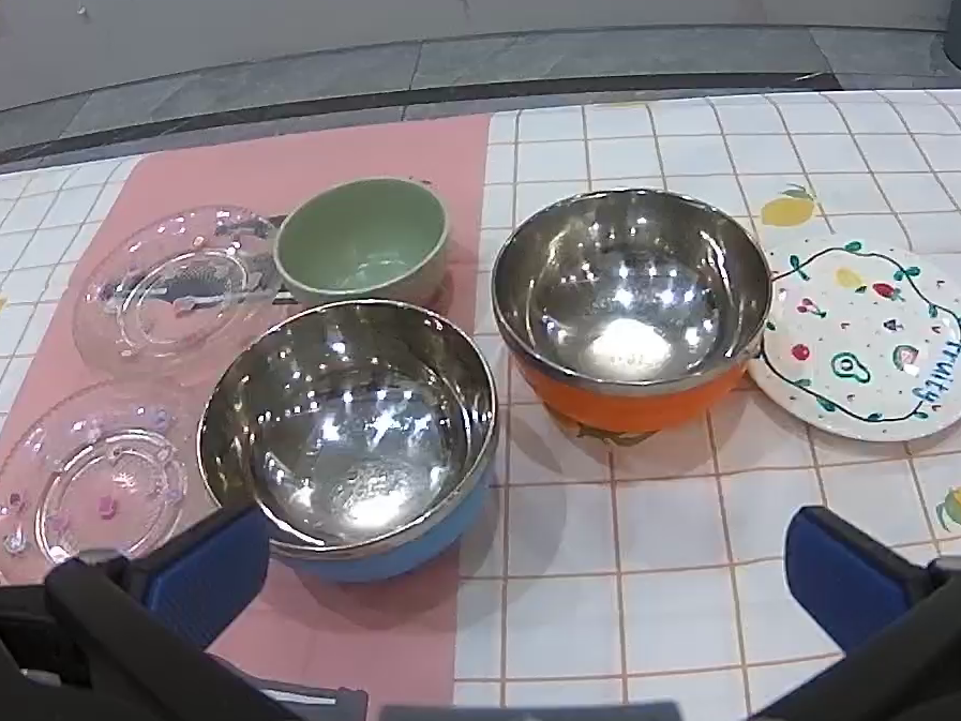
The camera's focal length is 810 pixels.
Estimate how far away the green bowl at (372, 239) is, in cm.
46.4
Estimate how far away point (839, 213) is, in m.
0.493
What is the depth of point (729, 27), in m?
1.545
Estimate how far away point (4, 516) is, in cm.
37.7
